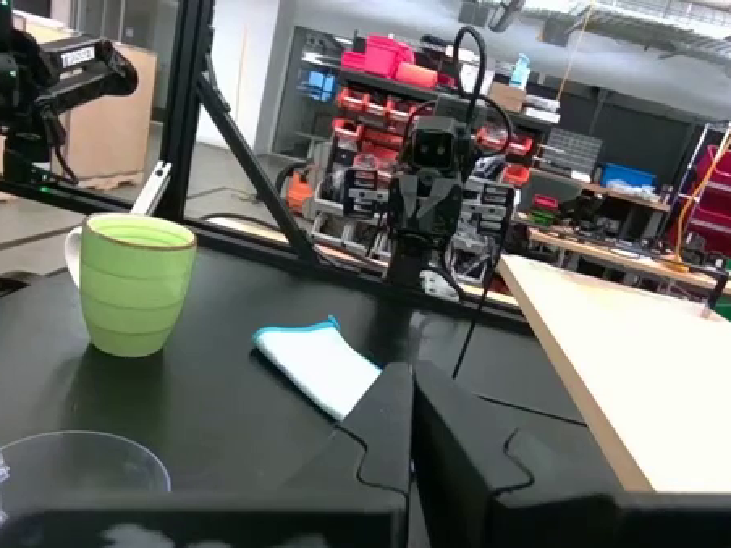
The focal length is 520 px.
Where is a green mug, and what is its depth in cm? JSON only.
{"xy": [130, 251], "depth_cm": 40.6}
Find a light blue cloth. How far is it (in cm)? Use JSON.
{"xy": [319, 362], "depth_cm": 50.4}
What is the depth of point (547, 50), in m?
3.298
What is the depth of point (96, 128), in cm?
319.2
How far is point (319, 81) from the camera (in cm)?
409.5
